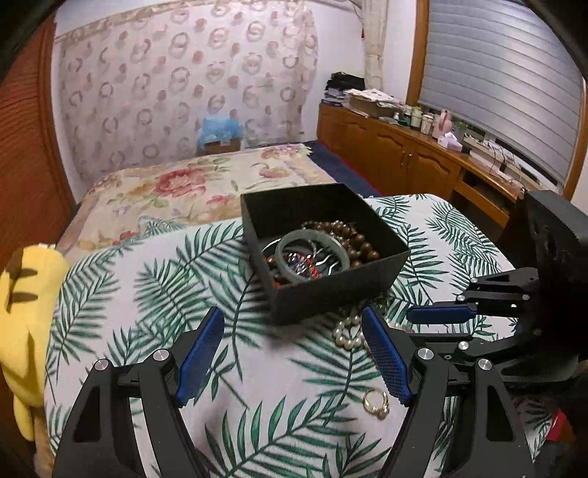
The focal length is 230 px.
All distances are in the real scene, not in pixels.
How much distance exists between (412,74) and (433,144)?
2.805 ft

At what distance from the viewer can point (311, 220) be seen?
0.279 m

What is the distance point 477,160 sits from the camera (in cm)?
107.4

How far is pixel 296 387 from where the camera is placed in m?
0.149

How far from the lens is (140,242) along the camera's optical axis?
0.240 metres

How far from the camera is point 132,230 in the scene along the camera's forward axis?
669 mm

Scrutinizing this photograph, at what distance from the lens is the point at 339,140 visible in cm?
184.0

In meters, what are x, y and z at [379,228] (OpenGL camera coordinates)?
(0.088, 0.023, -0.219)

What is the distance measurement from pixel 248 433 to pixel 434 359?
133 mm

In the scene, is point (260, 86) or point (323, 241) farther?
point (260, 86)

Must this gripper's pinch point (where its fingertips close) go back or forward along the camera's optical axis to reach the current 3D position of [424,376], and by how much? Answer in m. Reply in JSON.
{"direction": "back", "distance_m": 0.071}

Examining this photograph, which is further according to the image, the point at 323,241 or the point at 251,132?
the point at 251,132

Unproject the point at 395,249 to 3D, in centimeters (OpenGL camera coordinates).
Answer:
(9.7, 0.1, -20.2)

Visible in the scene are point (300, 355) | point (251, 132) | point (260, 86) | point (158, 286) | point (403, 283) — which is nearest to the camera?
point (300, 355)

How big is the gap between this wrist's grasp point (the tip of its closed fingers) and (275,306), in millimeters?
33

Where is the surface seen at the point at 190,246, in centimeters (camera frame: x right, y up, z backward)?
(-12.0, 0.5, -24.5)

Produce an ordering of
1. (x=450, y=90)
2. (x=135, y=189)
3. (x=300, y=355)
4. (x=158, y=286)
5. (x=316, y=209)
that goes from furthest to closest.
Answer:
(x=450, y=90) > (x=135, y=189) > (x=316, y=209) > (x=158, y=286) > (x=300, y=355)

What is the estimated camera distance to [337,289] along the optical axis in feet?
0.574

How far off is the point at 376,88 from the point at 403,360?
226.5 cm

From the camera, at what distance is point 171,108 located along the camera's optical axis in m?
1.380

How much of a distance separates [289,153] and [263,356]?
4.194 ft

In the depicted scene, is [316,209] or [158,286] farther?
[316,209]

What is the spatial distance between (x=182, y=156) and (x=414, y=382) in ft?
6.911

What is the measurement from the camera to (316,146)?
4.473 feet

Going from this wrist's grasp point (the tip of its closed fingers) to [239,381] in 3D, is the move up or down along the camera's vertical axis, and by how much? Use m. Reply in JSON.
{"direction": "down", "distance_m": 0.064}

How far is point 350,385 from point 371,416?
32 millimetres

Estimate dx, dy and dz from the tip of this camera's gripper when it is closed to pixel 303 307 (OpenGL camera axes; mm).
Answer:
(8, -10, -44)
